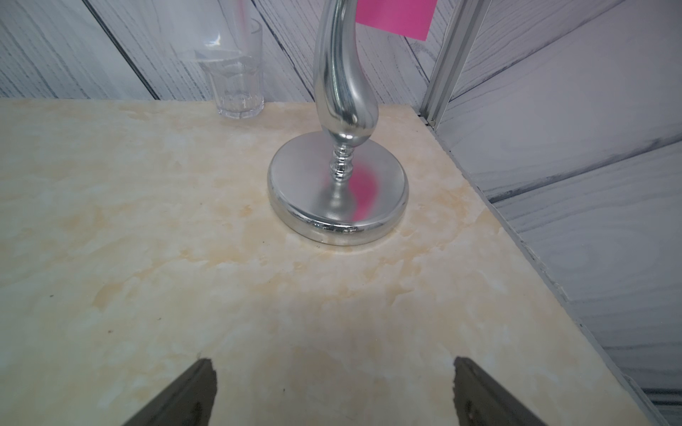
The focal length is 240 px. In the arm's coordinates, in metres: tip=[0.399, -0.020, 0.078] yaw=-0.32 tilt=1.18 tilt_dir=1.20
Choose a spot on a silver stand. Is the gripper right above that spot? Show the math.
Silver stand: pixel (337, 191)
Where the gripper would land: (326, 385)
Offset right in the image: about 0.005 m
Offset up in the image: about 0.138 m
Image right, in the arm's axes = (cos(yaw), sin(yaw)) = (cos(-0.32), sin(-0.32)) = (0.949, -0.315)
Image up, in the arm's axes = (-sin(yaw), cos(yaw)) = (0.315, 0.949)
Move = offset right * image right + offset up * image up = 0.005 * (0.949, -0.315) + 0.138 * (0.315, 0.949) = (0.048, 0.129) m
New position = tip + move = (0.399, -0.020) + (0.048, 0.129) = (0.447, 0.109) m
Distance to move = sqrt(0.048^2 + 0.129^2) = 0.138 m
Lined up (within 0.02 m)? 0.138 >= 0.02, so no
